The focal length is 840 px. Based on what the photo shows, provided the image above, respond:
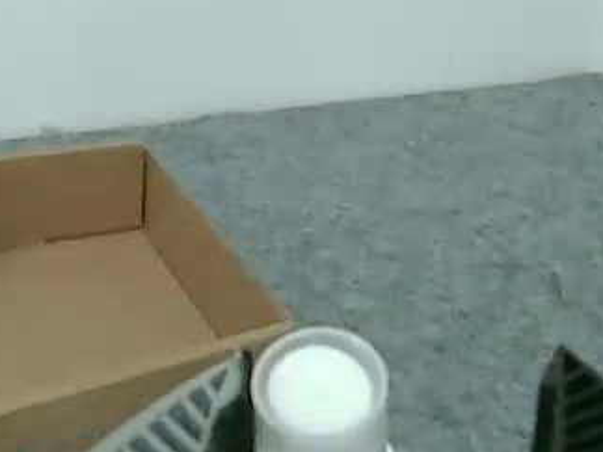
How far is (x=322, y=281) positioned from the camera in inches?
21.15

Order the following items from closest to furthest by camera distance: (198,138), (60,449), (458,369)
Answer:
1. (60,449)
2. (458,369)
3. (198,138)

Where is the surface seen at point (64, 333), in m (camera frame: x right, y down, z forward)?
(-0.131, 0.060, 0.472)

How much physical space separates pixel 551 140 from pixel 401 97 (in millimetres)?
139

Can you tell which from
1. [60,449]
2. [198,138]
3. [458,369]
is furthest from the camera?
[198,138]

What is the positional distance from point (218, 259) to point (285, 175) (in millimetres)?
159

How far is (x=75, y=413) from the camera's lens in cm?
36.9

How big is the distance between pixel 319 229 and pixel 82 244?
0.510 ft

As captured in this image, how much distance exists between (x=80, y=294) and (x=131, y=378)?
135 mm

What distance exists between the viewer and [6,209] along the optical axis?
50.3cm

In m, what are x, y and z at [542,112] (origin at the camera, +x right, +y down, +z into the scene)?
(0.225, -0.106, 0.777)

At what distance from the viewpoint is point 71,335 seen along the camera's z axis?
0.471 meters

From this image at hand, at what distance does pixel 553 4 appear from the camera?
81.1 cm

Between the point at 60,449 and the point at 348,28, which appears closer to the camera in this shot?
the point at 60,449

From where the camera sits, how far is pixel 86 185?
527 millimetres

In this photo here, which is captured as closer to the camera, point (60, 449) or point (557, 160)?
point (60, 449)

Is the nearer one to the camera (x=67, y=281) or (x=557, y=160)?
(x=67, y=281)

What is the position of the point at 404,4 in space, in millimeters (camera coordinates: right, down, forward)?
(88, -189, 716)

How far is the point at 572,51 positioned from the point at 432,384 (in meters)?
0.510

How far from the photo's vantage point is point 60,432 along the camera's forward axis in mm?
370

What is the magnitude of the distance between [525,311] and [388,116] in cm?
24.4

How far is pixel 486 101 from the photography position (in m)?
0.776

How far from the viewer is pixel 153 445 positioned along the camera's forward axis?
0.104 meters
